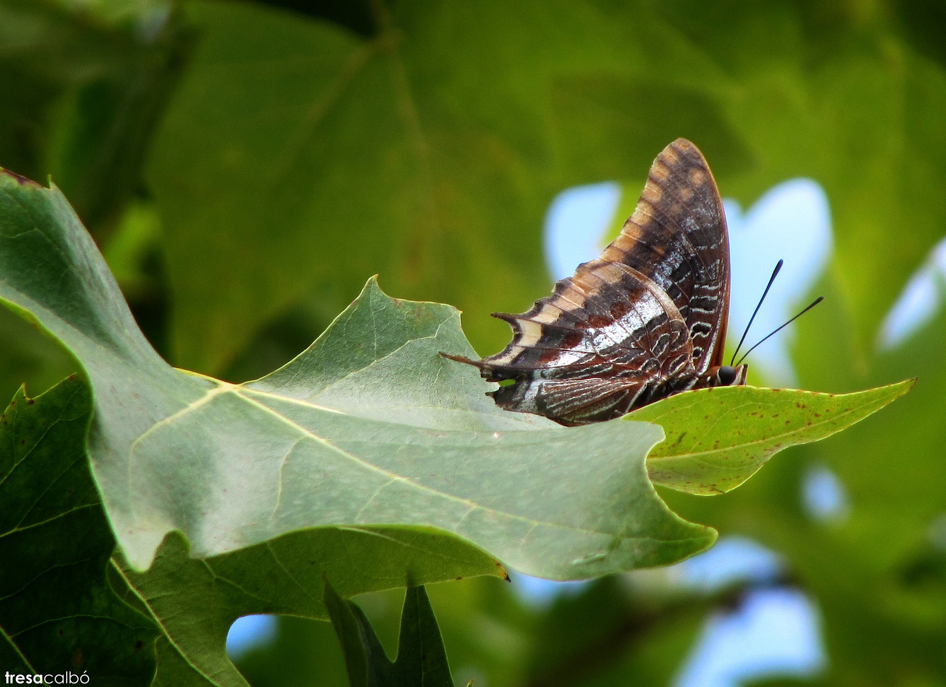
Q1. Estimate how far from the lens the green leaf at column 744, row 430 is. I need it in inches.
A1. 8.8 inches

